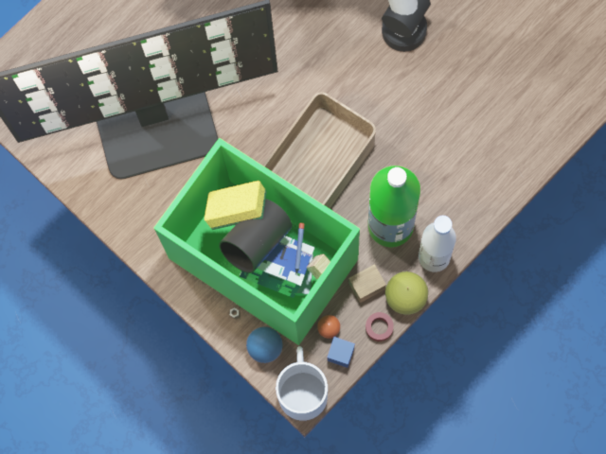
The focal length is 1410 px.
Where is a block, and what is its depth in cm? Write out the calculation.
Location: (366, 283)
Edges: (354, 290), (379, 276)
Size in pixels = √((379 − 354)² + (290 − 276)²) = 29 px
Real size ≈ 5.5 cm
Distance from the camera = focal length × real size ÷ size in pixels = 1410 × 5.5 ÷ 29 = 267.4 cm
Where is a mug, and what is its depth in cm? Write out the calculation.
Location: (256, 238)
Edges: (231, 262), (280, 207)
Size in pixels = √((280 − 231)² + (262 − 207)²) = 74 px
Real size ≈ 13.5 cm
Distance from the camera = focal length × real size ÷ size in pixels = 1410 × 13.5 ÷ 74 = 257.2 cm
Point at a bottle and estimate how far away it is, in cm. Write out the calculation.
Location: (393, 205)
Edges: (369, 204), (417, 208)
Size in pixels = √((417 − 369)² + (208 − 204)²) = 48 px
Real size ≈ 8.3 cm
Distance from the camera = focal length × real size ÷ size in pixels = 1410 × 8.3 ÷ 48 = 243.8 cm
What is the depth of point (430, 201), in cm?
270.1
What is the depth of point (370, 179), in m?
2.716
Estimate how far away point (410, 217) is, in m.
2.513
